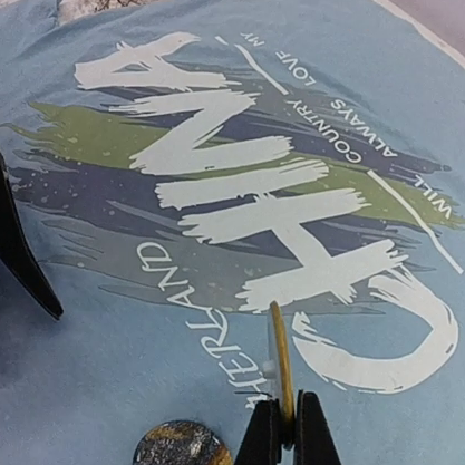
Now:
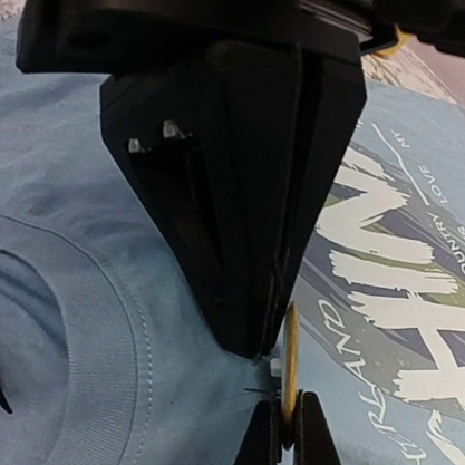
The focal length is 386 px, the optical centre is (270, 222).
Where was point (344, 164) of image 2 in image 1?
[173, 92]
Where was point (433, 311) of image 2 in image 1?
[292, 205]
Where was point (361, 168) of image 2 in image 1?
[197, 87]
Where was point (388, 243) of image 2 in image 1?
[229, 152]
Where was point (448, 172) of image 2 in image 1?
[320, 50]
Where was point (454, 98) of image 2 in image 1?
out of view
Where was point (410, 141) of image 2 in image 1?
[267, 34]
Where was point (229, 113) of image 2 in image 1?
out of view
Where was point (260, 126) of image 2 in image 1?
out of view
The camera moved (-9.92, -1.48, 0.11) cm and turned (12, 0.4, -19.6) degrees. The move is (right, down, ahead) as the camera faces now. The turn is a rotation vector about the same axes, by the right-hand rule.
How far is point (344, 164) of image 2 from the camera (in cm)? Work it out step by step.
In image 1: (173, 92)
Lens distortion: too large to triangulate
Estimated depth ≈ 28.0 cm
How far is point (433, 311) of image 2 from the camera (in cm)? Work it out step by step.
In image 1: (292, 205)
Lens distortion: too large to triangulate
Estimated depth ≈ 22.9 cm
